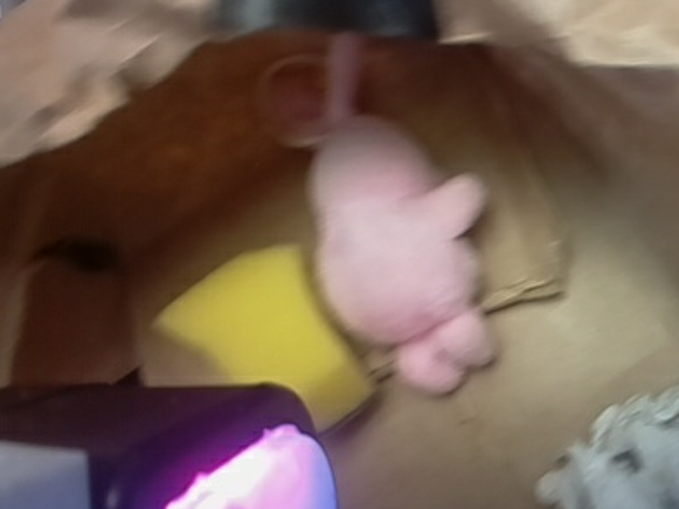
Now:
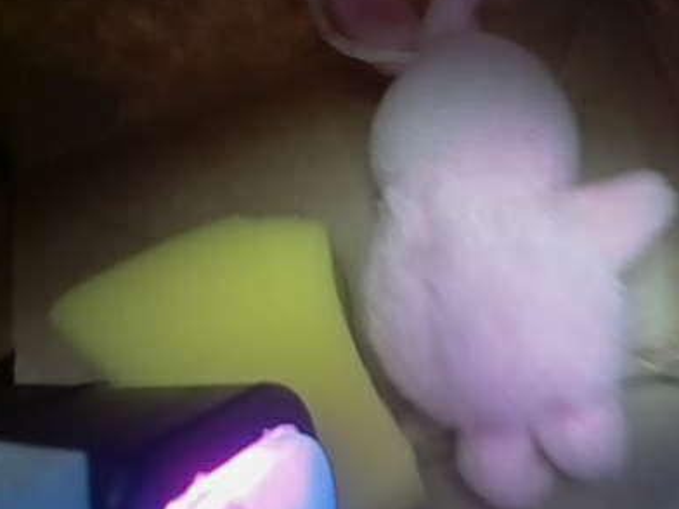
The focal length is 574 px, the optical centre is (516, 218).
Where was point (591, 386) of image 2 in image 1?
[445, 304]
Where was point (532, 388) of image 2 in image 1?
[413, 312]
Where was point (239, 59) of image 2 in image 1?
[239, 158]
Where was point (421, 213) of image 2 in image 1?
[336, 228]
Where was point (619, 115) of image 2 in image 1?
[478, 137]
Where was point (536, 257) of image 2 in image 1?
[396, 238]
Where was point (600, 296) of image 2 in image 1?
[436, 253]
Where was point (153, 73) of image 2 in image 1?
[189, 179]
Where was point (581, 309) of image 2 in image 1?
[426, 262]
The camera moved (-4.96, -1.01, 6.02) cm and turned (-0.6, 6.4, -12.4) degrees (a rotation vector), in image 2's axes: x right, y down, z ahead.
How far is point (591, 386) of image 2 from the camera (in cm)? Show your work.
In image 1: (445, 304)
Lens distortion: small
With the camera's turn undone = (445, 304) rotated by (0.6, -6.4, 12.4) degrees = (363, 275)
Parallax in x = 363 - 591 = -228 px
Pixels from centre = 363 - 516 = -153 px
Depth = (focal length × move right - pixels from centre × move ahead) / parallax = (574 × (-4.96) - (-153) × 6.02) / (-228) = (-2847.04 - (-921.06)) / (-228) = -1925.98 / (-228) = 8.4 cm
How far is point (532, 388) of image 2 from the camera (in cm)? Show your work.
In image 1: (413, 312)
Lens distortion: small
With the camera's turn undone = (413, 312) rotated by (0.6, -6.4, 12.4) degrees = (328, 276)
Parallax in x = 328 - 532 = -204 px
Pixels from centre = 328 - 516 = -188 px
Depth = (focal length × move right - pixels from centre × move ahead) / parallax = (574 × (-4.96) - (-188) × 6.02) / (-204) = (-2847.04 - (-1131.76)) / (-204) = -1715.28 / (-204) = 8.4 cm
